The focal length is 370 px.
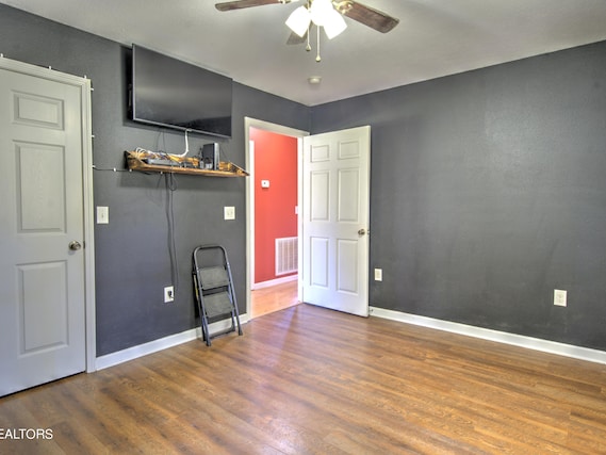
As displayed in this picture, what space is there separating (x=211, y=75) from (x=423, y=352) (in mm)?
2936

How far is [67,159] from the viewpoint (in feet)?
7.95

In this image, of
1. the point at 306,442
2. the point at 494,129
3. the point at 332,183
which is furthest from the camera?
the point at 332,183

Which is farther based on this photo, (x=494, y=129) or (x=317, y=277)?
(x=317, y=277)

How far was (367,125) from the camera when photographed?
3.96m

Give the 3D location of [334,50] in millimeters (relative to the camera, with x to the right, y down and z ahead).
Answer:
(244, -1356, 2818)

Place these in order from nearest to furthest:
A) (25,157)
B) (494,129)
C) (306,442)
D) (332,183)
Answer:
(306,442), (25,157), (494,129), (332,183)

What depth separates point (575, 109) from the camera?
9.31 ft

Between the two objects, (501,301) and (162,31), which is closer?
(162,31)

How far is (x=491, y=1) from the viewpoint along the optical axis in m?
2.17

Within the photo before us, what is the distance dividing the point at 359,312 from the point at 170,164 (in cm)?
242

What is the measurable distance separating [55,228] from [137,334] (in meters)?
1.00

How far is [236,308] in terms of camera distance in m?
3.43

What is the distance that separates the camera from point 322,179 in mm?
4203

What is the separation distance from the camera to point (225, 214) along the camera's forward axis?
351 centimetres

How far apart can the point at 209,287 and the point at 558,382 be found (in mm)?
2724

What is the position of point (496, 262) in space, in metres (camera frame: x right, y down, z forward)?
(1.68, 0.31, 3.22)

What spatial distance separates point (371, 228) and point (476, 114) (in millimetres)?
1470

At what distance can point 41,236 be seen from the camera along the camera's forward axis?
235 centimetres

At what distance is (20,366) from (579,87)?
4361mm

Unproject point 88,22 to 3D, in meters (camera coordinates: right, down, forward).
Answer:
(-1.40, -1.34, 2.39)

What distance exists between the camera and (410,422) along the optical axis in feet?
6.61

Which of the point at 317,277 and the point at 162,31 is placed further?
the point at 317,277
